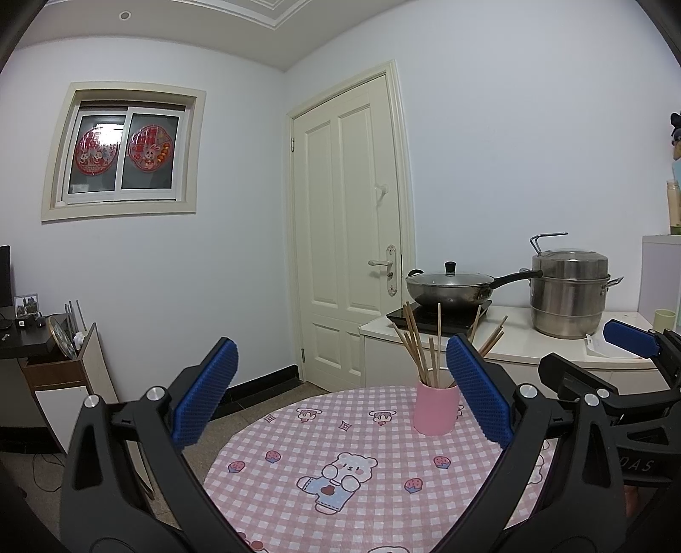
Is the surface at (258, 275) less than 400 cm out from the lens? Yes.
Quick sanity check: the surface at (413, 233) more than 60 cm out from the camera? Yes.
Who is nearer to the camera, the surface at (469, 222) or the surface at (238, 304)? The surface at (469, 222).
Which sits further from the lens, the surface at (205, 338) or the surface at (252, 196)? The surface at (252, 196).
